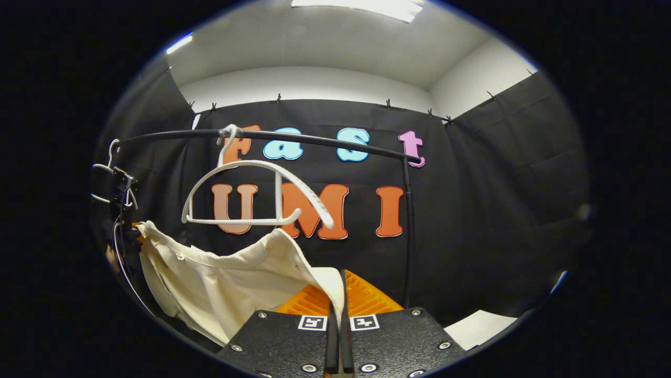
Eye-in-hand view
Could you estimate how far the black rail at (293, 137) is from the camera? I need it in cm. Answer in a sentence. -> It's 30.2 centimeters away.
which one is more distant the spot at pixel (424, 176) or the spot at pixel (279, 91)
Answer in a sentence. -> It's the spot at pixel (279, 91).
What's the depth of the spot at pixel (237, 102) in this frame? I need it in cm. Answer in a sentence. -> That's 125.2 centimeters.
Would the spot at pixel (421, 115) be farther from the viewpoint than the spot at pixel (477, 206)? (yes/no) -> Yes.
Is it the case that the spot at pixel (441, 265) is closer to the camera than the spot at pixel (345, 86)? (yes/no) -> Yes.
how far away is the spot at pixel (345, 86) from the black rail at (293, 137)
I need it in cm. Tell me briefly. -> 171.7 centimeters or so.
